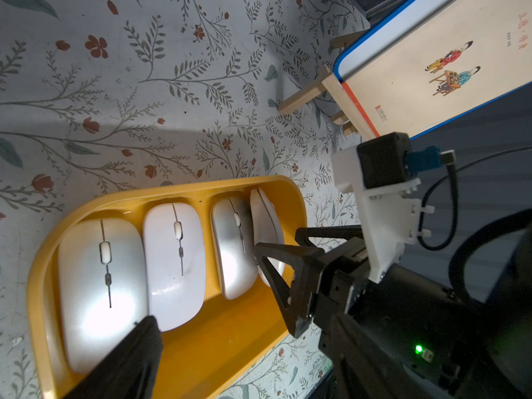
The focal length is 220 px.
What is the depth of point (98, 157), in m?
0.181
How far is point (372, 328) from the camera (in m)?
0.154
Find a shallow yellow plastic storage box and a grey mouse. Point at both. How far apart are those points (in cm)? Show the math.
Shallow yellow plastic storage box: at (213, 347), depth ~ 22.3 cm
Grey mouse: at (231, 217), depth ~ 24.4 cm
Difference across the image ~ 12.1 cm
Depth difference = 24.4 - 22.3 = 2.1 cm
Total distance = sqrt(difference across the image**2 + depth difference**2) = sqrt(12.1**2 + 2.1**2) = 12.3 cm
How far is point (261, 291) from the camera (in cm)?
29.1
